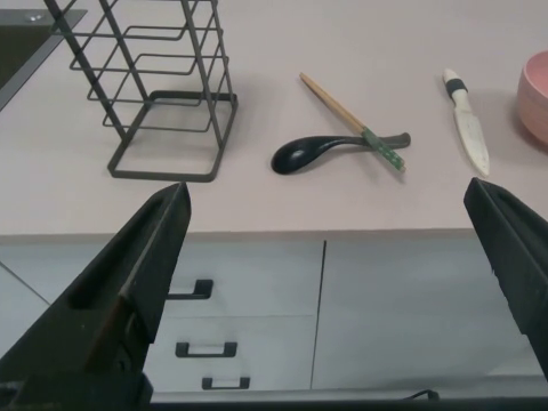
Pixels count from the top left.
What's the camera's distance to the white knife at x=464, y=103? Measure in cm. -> Roughly 46.4 cm.
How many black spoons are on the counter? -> There is one black spoon on the counter.
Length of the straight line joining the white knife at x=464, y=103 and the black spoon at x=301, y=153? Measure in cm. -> Roughly 24.0 cm.
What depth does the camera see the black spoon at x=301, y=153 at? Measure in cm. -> Roughly 38.9 cm.
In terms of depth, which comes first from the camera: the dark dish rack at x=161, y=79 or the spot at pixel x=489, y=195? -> The spot at pixel x=489, y=195.
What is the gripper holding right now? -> Nothing
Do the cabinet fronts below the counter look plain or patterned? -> They look plain, with a smooth pale surface and no pattern.
